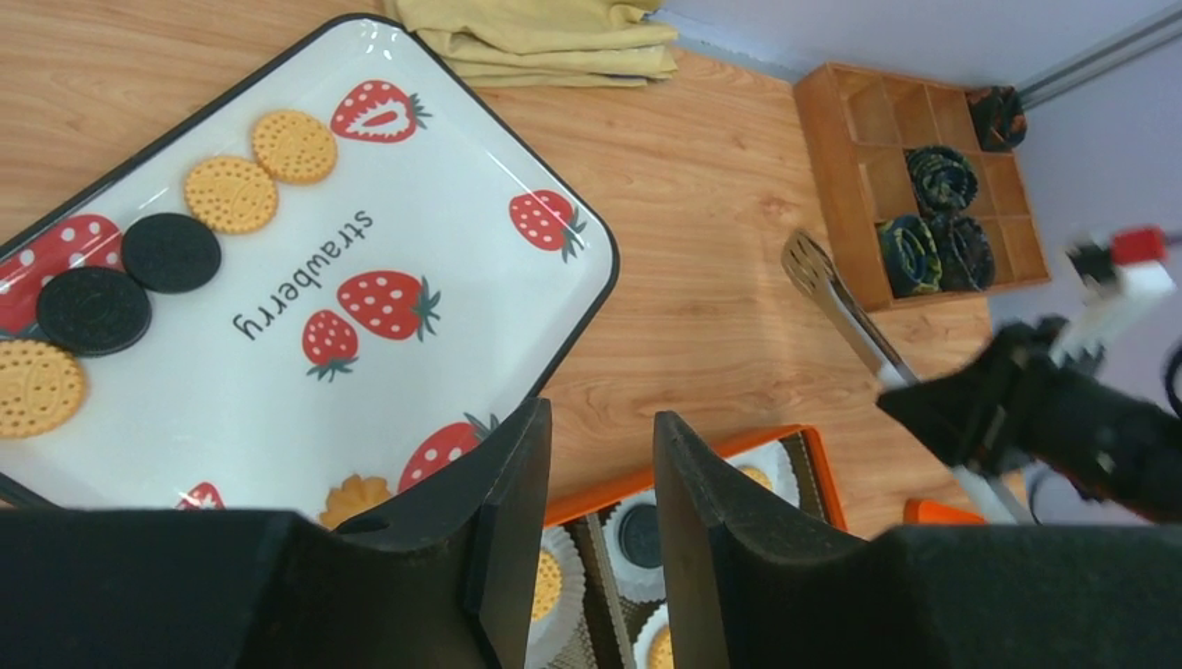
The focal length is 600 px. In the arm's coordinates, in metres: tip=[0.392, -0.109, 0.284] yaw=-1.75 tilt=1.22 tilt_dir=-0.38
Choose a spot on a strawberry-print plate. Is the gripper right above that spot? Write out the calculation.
Strawberry-print plate: at (462, 155)
Where the gripper would land: (397, 476)
Offset right in the image ≈ 0.016 m
Offset up in the image ≈ 0.230 m
Image right, in the arm's axes = (cos(yaw), sin(yaw)) = (cos(-1.75), sin(-1.75)) = (-0.178, -0.984)
Image up, in the arm's axes = (-sin(yaw), cos(yaw)) = (0.984, -0.178)
Move = offset right × image right + offset up × image up = 0.016 × (-0.178, -0.984) + 0.230 × (0.984, -0.178) = (0.223, -0.057) m
New position = tip + move = (0.392, -0.109) + (0.223, -0.057) = (0.615, -0.166) m
Distance to move = √(0.223² + (-0.057)²) = 0.230 m
Lined up (within 0.02 m)? 0.230 ≥ 0.02, so no
